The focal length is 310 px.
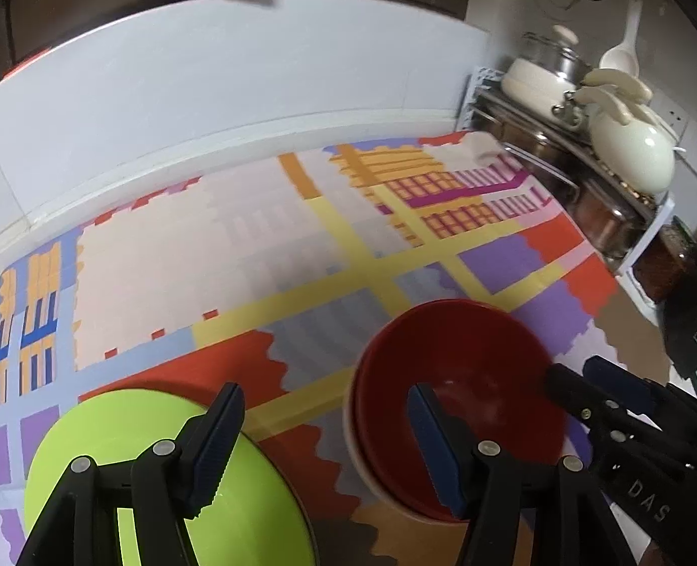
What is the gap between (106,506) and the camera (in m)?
0.045

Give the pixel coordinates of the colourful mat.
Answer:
(280, 249)

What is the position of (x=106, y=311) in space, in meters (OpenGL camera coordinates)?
(-0.221, -0.021, -0.219)

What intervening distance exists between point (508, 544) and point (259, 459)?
5.78 inches

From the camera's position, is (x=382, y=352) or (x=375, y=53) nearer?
(x=382, y=352)

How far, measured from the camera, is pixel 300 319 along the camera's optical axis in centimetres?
24.1

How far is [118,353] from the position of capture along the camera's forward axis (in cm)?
19.7

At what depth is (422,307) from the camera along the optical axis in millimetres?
162

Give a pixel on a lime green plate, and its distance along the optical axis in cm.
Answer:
(250, 535), 12.4 cm

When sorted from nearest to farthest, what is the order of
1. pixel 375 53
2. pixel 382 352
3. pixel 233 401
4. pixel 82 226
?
pixel 233 401
pixel 382 352
pixel 82 226
pixel 375 53

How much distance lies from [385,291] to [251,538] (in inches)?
8.58

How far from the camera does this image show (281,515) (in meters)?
0.130

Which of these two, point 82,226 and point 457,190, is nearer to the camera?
point 82,226

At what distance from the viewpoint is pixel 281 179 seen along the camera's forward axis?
0.353 metres

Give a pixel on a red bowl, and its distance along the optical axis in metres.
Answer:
(461, 379), 0.178 metres

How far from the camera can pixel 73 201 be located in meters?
0.257

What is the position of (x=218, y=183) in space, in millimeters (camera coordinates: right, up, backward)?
(-152, 122, -332)

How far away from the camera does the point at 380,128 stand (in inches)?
17.19

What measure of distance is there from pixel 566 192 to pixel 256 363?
1.751 feet

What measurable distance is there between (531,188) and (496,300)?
282 millimetres
